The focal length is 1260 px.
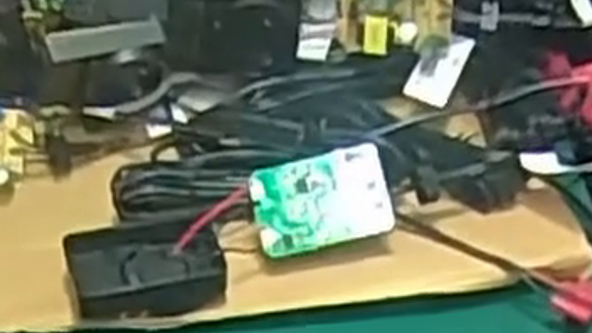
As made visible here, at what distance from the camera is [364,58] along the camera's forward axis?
567 millimetres

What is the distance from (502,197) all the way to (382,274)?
0.220 feet

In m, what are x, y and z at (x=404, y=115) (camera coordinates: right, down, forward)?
(0.047, -0.023, 0.560)

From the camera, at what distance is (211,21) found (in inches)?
21.44

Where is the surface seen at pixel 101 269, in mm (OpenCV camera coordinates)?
(-77, 41, 495)

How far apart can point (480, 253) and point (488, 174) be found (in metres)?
0.04

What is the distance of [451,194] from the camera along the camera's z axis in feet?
1.72

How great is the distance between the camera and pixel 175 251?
0.50 meters

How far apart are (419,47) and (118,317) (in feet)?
0.61

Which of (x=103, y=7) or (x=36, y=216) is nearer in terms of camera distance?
(x=36, y=216)

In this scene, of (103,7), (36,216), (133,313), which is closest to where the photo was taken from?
(133,313)

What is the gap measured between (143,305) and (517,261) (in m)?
0.15

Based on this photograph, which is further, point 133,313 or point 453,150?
point 453,150

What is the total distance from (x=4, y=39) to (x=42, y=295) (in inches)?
4.69

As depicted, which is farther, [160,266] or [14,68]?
[14,68]

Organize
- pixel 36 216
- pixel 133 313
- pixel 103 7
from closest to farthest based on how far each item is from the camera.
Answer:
pixel 133 313
pixel 36 216
pixel 103 7

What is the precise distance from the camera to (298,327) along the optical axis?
482 mm

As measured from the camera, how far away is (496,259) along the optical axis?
0.50m

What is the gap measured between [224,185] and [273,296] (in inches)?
2.23

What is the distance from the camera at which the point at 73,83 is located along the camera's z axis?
0.55 metres

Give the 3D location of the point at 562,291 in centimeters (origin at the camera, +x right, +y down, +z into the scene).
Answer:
(10.1, 4.8, 48.9)

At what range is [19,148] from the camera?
1.781 ft

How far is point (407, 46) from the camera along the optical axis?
1.849ft
